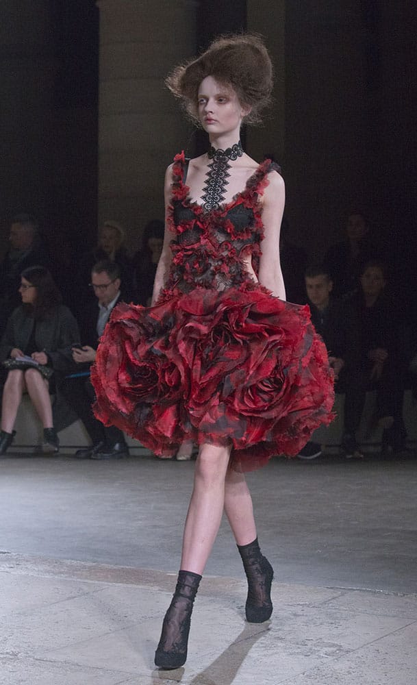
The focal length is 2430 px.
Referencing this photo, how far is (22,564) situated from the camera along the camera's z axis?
9.73 m

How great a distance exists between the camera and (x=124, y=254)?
68.2 ft

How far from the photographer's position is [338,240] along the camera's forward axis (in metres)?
27.8

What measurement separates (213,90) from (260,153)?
1893 centimetres

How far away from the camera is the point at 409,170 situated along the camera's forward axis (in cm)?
3036

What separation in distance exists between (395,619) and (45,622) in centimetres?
112

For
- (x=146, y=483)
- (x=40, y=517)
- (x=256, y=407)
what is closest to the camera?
(x=256, y=407)

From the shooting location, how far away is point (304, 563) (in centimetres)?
1009

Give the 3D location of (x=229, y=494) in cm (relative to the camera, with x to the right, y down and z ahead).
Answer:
(7, 49, 789)

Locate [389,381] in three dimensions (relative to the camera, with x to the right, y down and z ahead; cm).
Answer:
(138, 30, 1856)

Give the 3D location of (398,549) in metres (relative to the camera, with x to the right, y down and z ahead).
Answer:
(0.84, 0.91, 10.77)

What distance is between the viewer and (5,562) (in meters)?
9.74

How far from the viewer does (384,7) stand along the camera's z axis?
30391 millimetres

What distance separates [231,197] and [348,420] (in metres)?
10.5

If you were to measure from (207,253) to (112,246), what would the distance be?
515 inches

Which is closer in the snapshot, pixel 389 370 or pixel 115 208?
pixel 389 370

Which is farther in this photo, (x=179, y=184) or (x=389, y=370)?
(x=389, y=370)

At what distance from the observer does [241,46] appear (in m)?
8.04

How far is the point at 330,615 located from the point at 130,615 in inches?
25.9

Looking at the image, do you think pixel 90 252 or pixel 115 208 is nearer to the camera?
pixel 90 252

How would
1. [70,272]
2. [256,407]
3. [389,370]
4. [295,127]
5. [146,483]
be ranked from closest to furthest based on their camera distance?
[256,407] → [146,483] → [389,370] → [70,272] → [295,127]

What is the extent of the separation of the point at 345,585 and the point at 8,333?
1014 centimetres

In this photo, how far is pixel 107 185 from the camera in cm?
2642
